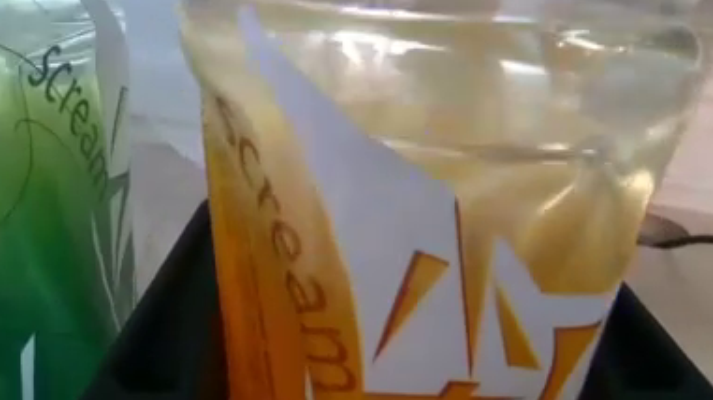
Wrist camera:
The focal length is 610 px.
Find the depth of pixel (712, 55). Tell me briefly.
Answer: Pixel (712, 55) is at a depth of 0.344 m.
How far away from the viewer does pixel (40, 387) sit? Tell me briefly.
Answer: The z-distance from the camera to pixel (40, 387) is 0.099 m.
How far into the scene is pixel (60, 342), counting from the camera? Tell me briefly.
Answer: Pixel (60, 342) has a depth from the camera of 0.099 m.
